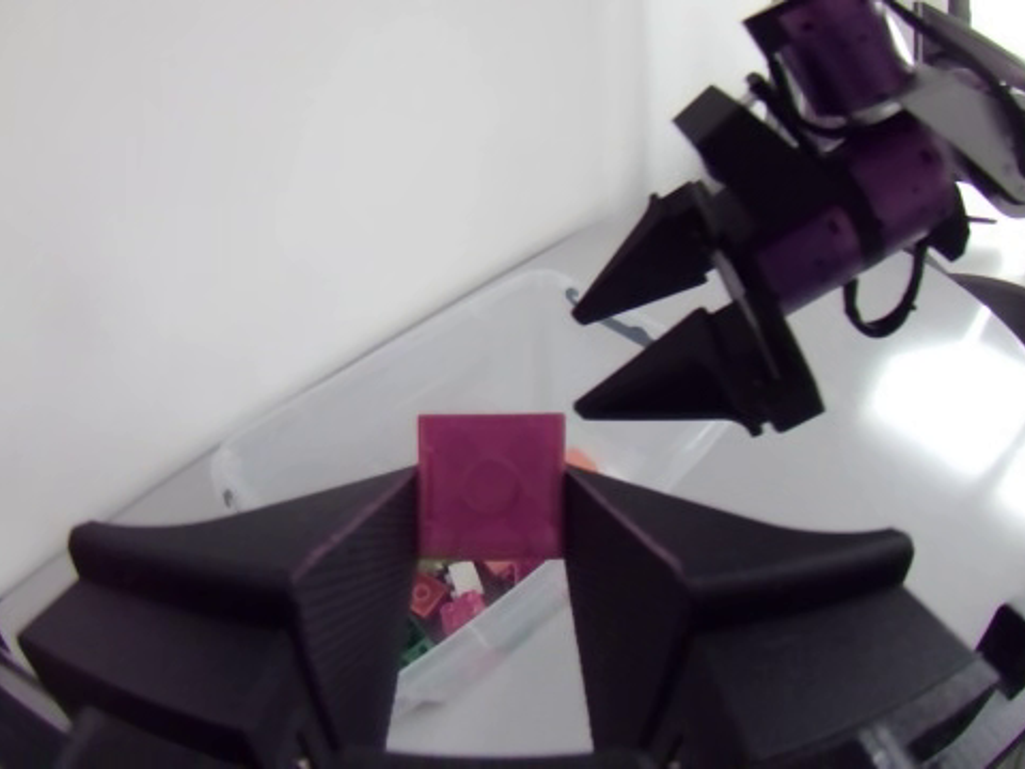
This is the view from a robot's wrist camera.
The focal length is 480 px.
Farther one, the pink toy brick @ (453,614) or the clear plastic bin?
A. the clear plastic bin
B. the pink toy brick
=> A.
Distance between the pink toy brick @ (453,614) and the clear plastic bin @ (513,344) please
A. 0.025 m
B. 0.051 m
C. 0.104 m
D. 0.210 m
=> D.
